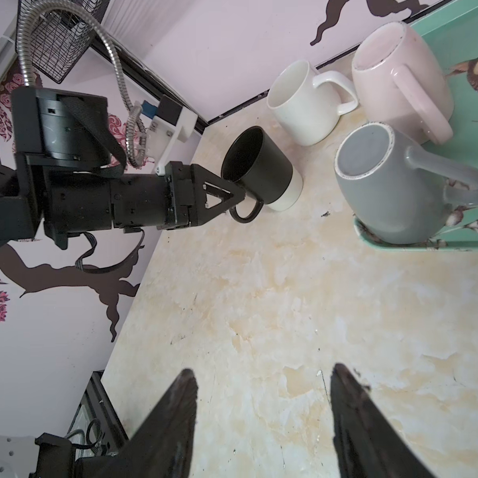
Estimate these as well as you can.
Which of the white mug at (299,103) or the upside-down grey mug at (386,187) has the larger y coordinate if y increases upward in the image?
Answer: The white mug.
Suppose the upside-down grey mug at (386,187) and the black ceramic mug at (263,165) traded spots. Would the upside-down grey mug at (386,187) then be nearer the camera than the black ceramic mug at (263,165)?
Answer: No.
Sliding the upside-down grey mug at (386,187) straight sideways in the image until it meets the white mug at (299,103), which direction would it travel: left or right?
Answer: Left.
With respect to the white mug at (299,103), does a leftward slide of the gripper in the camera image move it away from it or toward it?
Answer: Away from it.
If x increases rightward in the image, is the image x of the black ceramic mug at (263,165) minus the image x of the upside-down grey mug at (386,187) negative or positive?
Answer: Negative.
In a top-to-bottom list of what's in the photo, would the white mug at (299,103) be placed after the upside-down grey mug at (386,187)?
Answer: No.
